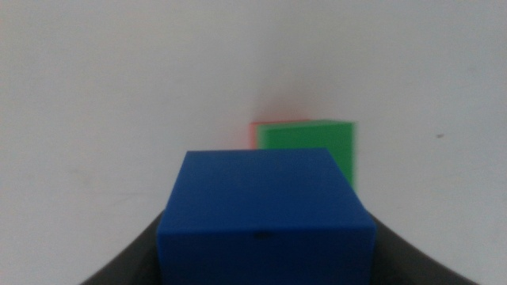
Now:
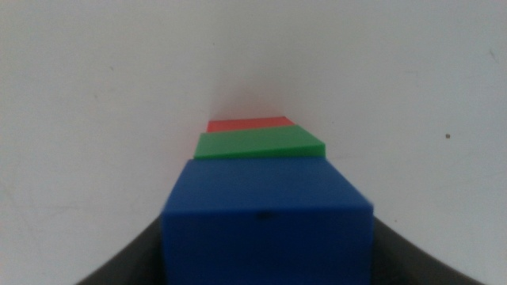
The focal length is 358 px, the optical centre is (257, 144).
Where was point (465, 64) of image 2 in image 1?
[451, 79]
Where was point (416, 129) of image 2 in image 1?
[415, 130]
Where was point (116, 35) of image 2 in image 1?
[183, 55]
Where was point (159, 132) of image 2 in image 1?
[213, 131]
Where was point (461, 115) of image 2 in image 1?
[450, 120]
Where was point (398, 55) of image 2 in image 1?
[398, 72]
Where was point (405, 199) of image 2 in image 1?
[409, 188]
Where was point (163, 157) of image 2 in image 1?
hidden
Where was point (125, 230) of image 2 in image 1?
hidden
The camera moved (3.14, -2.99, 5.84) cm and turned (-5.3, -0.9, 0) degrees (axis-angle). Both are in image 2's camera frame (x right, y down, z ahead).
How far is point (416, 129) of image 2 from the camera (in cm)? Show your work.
Match in image 1: (415, 130)
Lens distortion: small
With the camera's turn undone = (415, 130) rotated by (5.3, 0.9, 0) degrees = (423, 96)
Shift in y = 96 - 129 = -33 px
Pixels from centre = 96 - 144 = -48 px
Depth = (focal length * move down - pixels from centre * move ahead) / shift = (358 * (-2.99) - (-48) * 5.84) / (-33) = (-1070.42 - (-280.32)) / (-33) = -790.1 / (-33) = 23.9 cm
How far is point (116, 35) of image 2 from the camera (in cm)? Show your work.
Match in image 1: (183, 55)
Lens distortion: small
With the camera's turn undone = (183, 55) rotated by (5.3, 0.9, 0) degrees = (187, 19)
Shift in x = 187 - 116 = 71 px
Pixels from centre = 187 - 257 = -70 px
Depth = (focal length * move right - pixels from centre * move ahead) / shift = (358 * 3.14 - (-70) * 5.84) / 71 = (1124.12 - (-408.8)) / 71 = 1532.92 / 71 = 21.6 cm
